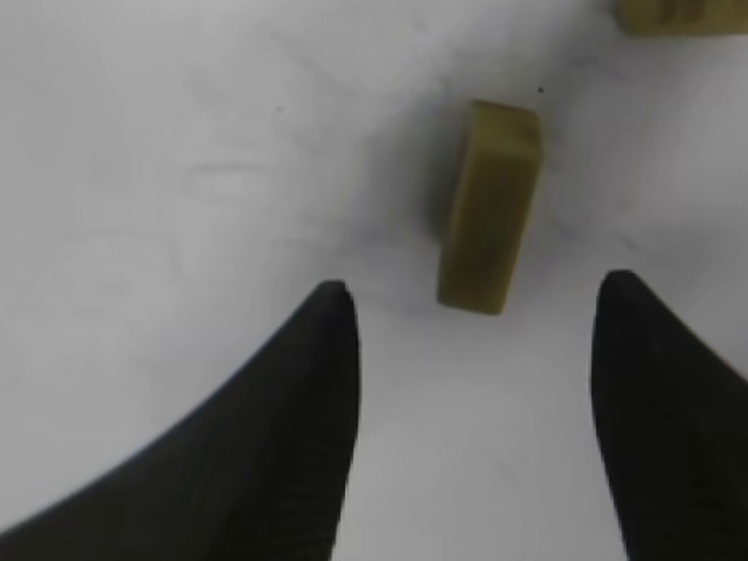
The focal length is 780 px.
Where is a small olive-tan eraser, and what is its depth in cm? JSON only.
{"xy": [488, 206], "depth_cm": 13.2}
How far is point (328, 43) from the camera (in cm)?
14.0
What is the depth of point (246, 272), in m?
0.158
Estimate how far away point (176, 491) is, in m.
0.068
